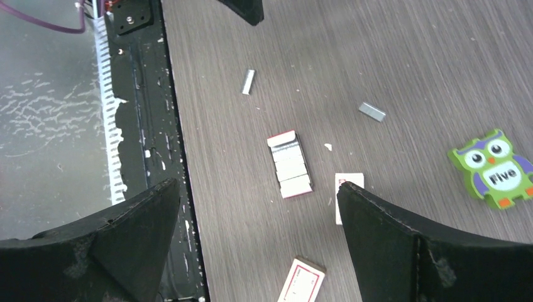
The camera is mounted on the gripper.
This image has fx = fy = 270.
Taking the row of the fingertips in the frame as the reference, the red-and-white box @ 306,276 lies below it.
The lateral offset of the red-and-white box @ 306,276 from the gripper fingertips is 51 millimeters to the right.
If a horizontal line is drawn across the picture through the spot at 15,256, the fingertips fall above it.
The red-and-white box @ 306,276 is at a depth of 300 millimeters.
